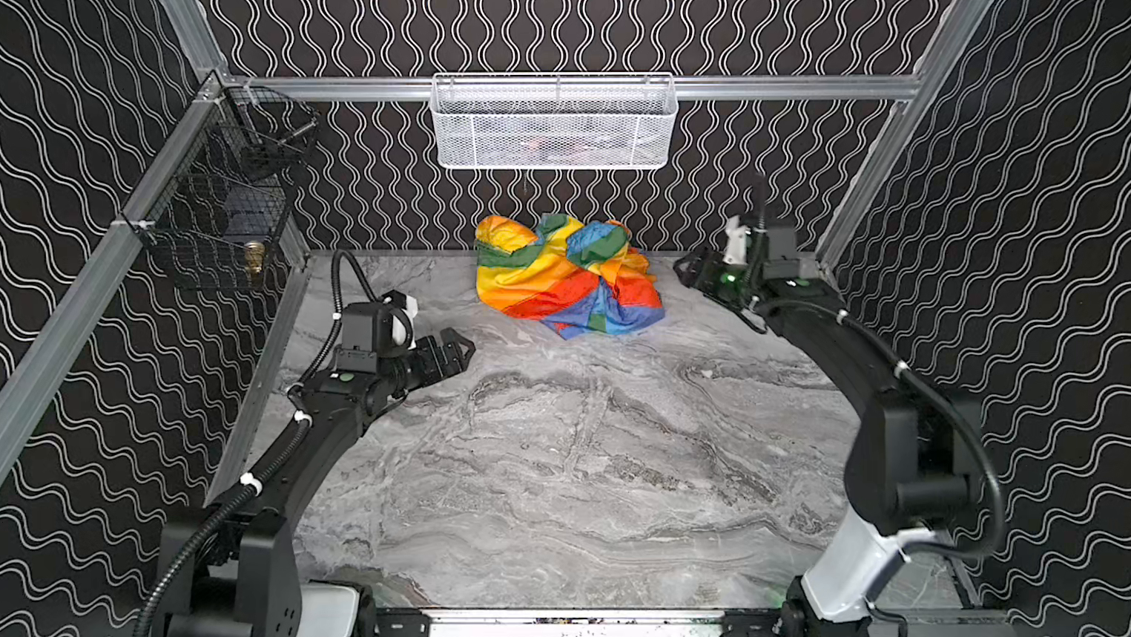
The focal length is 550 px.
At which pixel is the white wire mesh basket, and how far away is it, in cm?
(549, 122), 61.6 cm
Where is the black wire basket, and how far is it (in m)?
(213, 221), 0.945 m
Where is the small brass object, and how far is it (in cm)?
(253, 249), 82.7 cm
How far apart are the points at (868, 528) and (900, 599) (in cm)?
40.0
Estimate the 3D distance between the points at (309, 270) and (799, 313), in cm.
98.5
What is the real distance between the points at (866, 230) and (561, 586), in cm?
91.3
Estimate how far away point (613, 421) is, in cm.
97.1
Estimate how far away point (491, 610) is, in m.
0.785
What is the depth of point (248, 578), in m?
0.417
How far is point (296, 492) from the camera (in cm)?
48.8
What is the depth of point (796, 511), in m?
0.870
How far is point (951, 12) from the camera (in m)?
0.857
